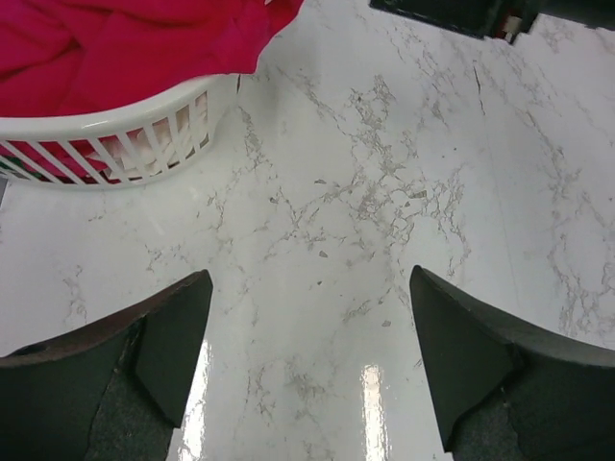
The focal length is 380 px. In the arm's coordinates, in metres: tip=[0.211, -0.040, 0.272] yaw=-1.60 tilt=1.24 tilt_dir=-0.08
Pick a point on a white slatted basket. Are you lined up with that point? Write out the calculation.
White slatted basket: pixel (139, 143)
Where the gripper would land, going straight down: (274, 336)
Error right in the picture ≈ -0.131 m
Error up in the picture ≈ 0.156 m
Picture right, in the arm's axes = (cos(yaw), sin(yaw)) = (cos(-1.60), sin(-1.60)) = (-0.029, -1.000)
Picture up, in the arm's axes = (-sin(yaw), cos(yaw)) = (1.000, -0.029)
Move = error right × picture right + error up × picture up = -0.131 × (-0.029, -1.000) + 0.156 × (1.000, -0.029) = (0.160, 0.126) m
Goal = tip + move = (0.211, -0.040) + (0.160, 0.126) = (0.371, 0.086) m
Length of the move = √(0.160² + 0.126²) = 0.204 m
Lined up (within 0.02 m)? 0.204 ≥ 0.02, so no
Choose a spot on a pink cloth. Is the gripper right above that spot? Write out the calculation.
Pink cloth: pixel (78, 57)
Where the gripper would land, going straight down: (274, 336)
Error right in the picture ≈ -0.190 m
Error up in the picture ≈ 0.228 m
Picture right, in the arm's axes = (cos(yaw), sin(yaw)) = (cos(-1.60), sin(-1.60)) = (-0.029, -1.000)
Picture up, in the arm's axes = (-sin(yaw), cos(yaw)) = (1.000, -0.029)
Move = error right × picture right + error up × picture up = -0.190 × (-0.029, -1.000) + 0.228 × (1.000, -0.029) = (0.234, 0.183) m
Goal = tip + move = (0.211, -0.040) + (0.234, 0.183) = (0.445, 0.143) m
Length of the move = √(0.234² + 0.183²) = 0.297 m
Lined up (within 0.02 m)? 0.297 ≥ 0.02, so no
